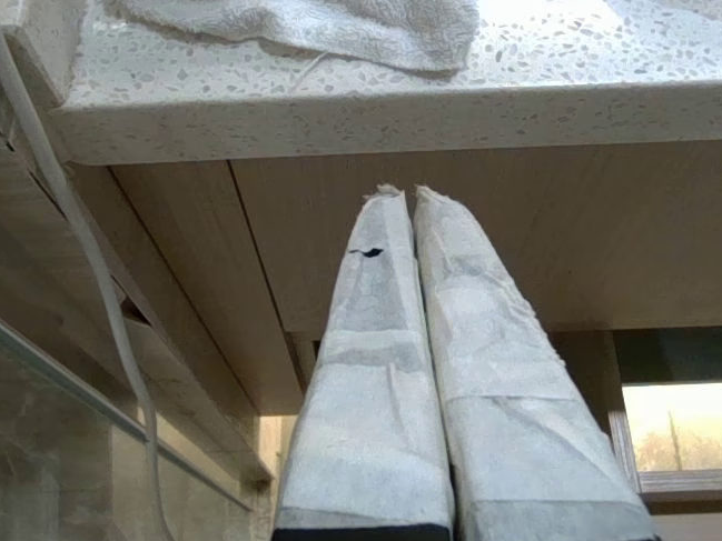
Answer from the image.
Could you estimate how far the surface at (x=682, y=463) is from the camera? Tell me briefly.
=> Depth: 72.6 centimeters.
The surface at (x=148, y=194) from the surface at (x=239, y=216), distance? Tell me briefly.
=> ~5.1 centimeters
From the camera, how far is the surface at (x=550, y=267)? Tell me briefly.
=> Depth: 48.0 centimeters.
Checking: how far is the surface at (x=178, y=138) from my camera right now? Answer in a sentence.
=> The depth is 27.2 centimeters.
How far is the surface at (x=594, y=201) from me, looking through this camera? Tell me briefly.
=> Approximately 40.4 centimeters.
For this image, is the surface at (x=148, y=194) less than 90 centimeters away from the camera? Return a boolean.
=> True
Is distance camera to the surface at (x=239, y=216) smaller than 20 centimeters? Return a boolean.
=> False
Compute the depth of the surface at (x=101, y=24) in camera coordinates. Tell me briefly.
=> Close to 25.9 centimeters.
